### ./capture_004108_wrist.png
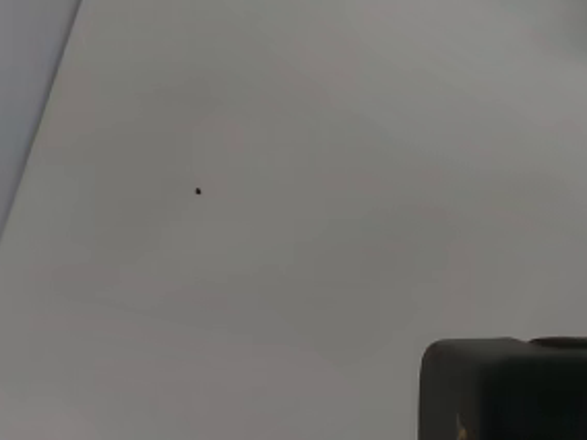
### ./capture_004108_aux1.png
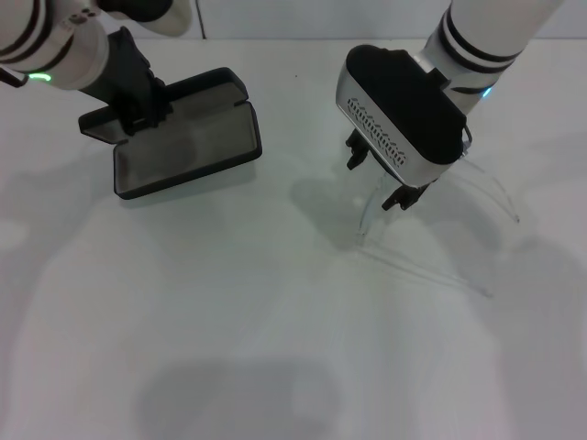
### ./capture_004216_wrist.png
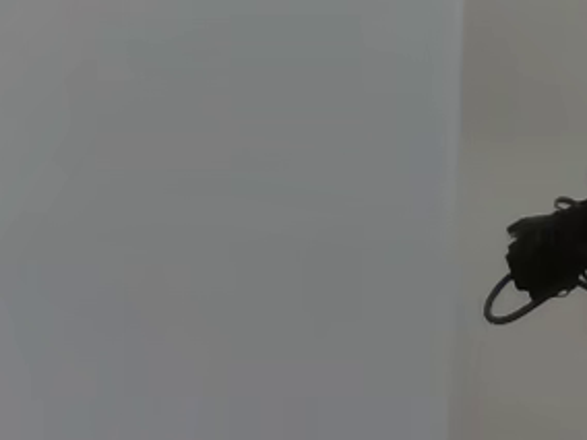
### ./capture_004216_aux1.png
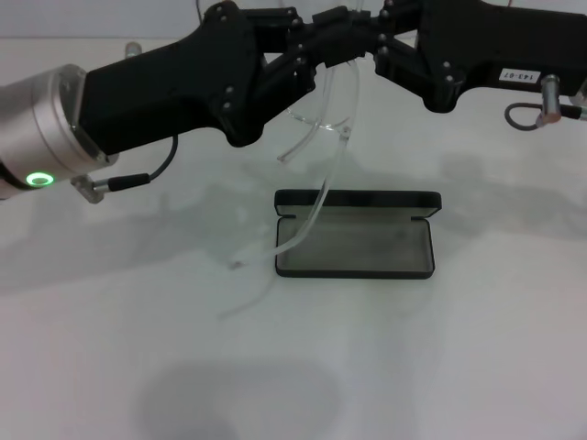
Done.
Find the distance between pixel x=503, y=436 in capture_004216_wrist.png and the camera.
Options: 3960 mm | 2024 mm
2024 mm
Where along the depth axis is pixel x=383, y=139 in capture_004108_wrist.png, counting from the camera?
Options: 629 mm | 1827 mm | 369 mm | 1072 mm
369 mm
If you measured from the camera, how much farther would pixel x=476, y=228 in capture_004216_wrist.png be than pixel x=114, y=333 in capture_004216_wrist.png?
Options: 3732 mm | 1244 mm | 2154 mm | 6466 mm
1244 mm
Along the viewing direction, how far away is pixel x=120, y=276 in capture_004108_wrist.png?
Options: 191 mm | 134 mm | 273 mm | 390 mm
390 mm
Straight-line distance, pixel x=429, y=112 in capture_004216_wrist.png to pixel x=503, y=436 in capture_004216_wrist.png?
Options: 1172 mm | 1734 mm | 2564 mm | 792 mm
1172 mm
